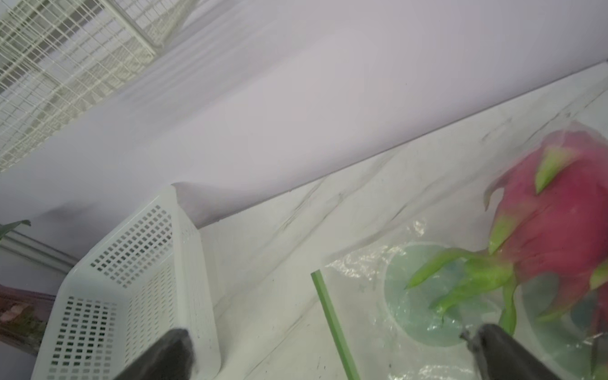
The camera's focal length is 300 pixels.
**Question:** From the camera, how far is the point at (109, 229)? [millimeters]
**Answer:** about 725 millimeters

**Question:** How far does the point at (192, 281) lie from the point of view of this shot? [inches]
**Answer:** about 17.4 inches

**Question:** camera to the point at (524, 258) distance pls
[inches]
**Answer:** about 9.8 inches

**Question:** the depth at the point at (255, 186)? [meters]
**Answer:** about 0.586 meters

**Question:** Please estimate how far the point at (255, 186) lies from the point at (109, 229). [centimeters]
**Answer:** about 37.8 centimeters

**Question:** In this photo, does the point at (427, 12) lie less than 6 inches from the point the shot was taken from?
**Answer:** nope

